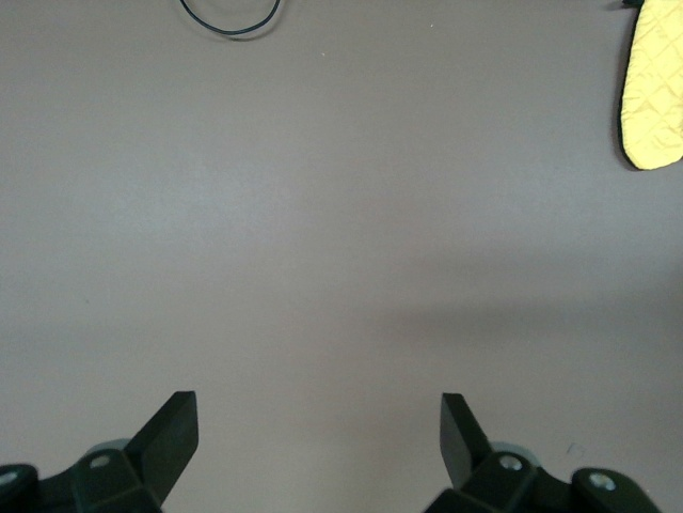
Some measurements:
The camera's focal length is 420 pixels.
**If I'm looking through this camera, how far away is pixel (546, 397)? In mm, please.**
611 mm.

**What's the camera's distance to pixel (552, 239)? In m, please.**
0.592 m.

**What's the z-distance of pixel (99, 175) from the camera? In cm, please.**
58.0 cm.

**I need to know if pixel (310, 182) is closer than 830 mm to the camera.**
Yes.

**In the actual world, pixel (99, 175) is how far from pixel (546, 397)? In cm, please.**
72.3 cm.

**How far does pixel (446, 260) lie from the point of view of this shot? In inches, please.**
23.3 in.

